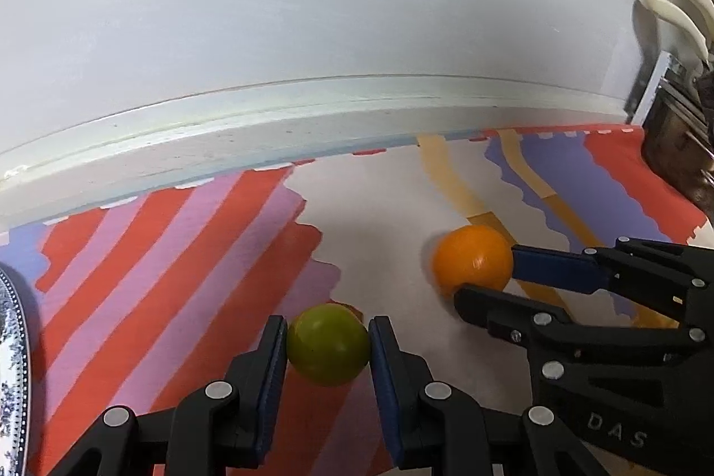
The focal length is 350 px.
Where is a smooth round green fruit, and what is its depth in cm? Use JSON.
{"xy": [326, 339], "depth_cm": 10.4}
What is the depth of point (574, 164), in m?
0.278
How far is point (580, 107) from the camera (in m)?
0.303
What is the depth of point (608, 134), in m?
0.327
